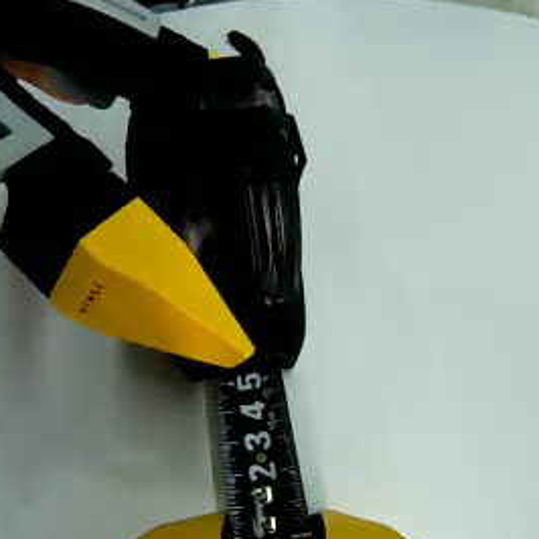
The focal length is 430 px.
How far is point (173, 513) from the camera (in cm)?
13.2
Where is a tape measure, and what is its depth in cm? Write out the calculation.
Pixel: (256, 458)
Opposite edges: (216, 464), (294, 450)
Size in the image = sqrt((294 - 216)**2 + (464 - 450)**2) = 79 px
Real size ~ 2.3 cm
Depth = focal length * real size / size in the image = 430 * 2.3 / 79 = 12.5 cm
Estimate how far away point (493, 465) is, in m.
0.132
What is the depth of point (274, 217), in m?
0.121
